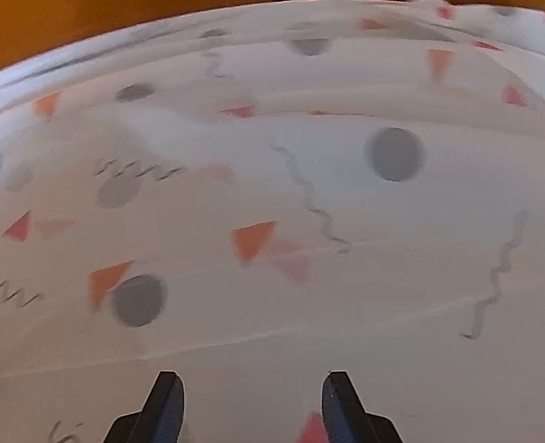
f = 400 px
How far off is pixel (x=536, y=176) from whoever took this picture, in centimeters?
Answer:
Roughly 18.4 centimeters
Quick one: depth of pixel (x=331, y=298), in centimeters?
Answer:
Roughly 18.6 centimeters
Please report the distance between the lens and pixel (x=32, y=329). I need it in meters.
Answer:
Roughly 0.184 meters
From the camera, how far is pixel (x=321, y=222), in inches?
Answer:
Roughly 8.4 inches
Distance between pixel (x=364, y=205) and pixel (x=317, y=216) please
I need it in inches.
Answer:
Roughly 1.1 inches
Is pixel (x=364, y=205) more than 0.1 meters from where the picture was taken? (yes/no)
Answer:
Yes
